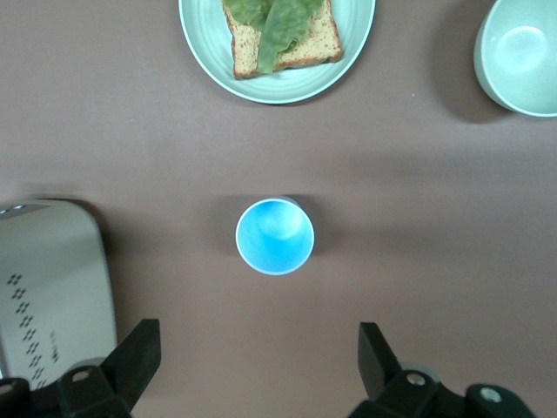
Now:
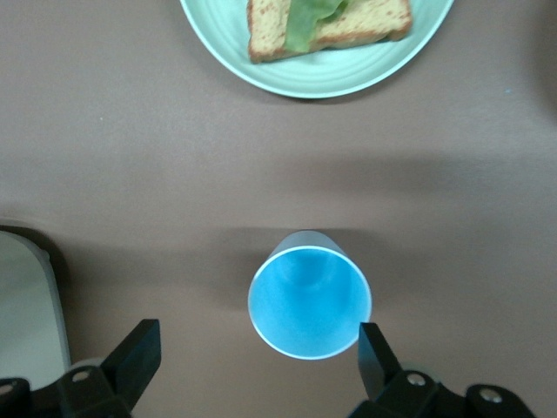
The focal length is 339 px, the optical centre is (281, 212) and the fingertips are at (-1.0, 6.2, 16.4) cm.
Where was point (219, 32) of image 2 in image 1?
[212, 57]
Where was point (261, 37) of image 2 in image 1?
[241, 63]
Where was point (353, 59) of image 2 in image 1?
[306, 75]
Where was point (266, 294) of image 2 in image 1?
[250, 238]
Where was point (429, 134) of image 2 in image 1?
[360, 127]
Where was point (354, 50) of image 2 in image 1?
[306, 68]
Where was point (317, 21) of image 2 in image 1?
[277, 53]
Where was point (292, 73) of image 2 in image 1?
[264, 86]
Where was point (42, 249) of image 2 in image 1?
[89, 214]
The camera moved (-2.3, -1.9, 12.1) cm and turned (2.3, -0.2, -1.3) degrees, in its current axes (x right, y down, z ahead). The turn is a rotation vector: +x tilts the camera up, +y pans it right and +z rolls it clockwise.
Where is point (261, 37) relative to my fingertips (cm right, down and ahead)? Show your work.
Match in image 1: (241, 63)
Lens distortion: small
With the camera's turn undone = (241, 63) rotated by (-2.3, 0.2, 1.3) degrees = (246, 78)
Disparity in y = 78 - 37 = 41 px
Pixels from centre = 78 - 212 = -134 px
Depth = (focal length * move down - pixels from centre * move ahead) / disparity = (339 * (-1.9) - (-134) * 12.1) / 41 = (-644.1 - (-1621.4)) / 41 = 977.3 / 41 = 23.8 cm
Right of the camera = (x - centre x) * depth / focal length = (261 - 281) * 23.8 / 339 = -1.4 cm
Down from the camera = (y - centre y) * depth / focal length = (37 - 212) * 23.8 / 339 = -12.3 cm
From the fingertips = (right, down, depth) - fingertips = (-1.4, -12.3, 23.8) - (-1.0, 6.2, 16.4) = (-0.4, -18.5, 7.4) cm
If I closed now, would that point be between the fingertips? no
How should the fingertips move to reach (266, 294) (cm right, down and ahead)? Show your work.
Match in image 1: (250, 238)
Lens distortion: small
With the camera's turn undone = (250, 238) rotated by (-2.3, 0.2, 1.3) degrees = (250, 251)
Disparity in y = 251 - 294 = -43 px
Pixels from centre = 251 - 212 = 39 px
Depth = (focal length * move down - pixels from centre * move ahead) / disparity = (339 * (-1.9) - 39 * 12.1) / (-43) = (-644.1 - 471.9) / (-43) = -1116 / (-43) = 26.0 cm
Right of the camera = (x - centre x) * depth / focal length = (266 - 281) * 26.0 / 339 = -1.2 cm
Down from the camera = (y - centre y) * depth / focal length = (294 - 212) * 26.0 / 339 = 6.3 cm
From the fingertips = (right, down, depth) - fingertips = (-1.2, 6.3, 26.0) - (-1.0, 6.2, 16.4) = (-0.2, 0.1, 9.6) cm
If I closed now, would that point be between the fingertips? no
